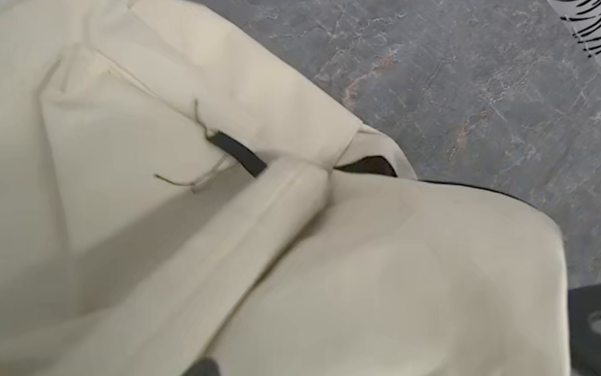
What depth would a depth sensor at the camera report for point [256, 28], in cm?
44.9
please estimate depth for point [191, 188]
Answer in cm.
35.1
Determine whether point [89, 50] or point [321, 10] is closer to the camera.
point [89, 50]
